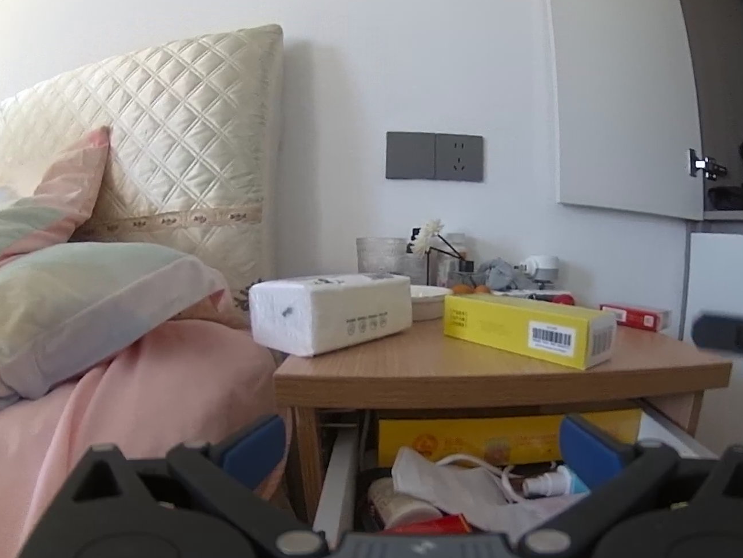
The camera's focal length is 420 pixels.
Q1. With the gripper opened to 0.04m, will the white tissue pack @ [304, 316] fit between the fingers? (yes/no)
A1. no

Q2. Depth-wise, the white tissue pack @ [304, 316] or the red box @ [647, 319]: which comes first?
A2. white tissue pack

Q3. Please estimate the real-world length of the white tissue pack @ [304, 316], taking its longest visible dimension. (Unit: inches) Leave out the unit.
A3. 6.2

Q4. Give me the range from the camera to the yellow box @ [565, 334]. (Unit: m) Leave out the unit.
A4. 0.320

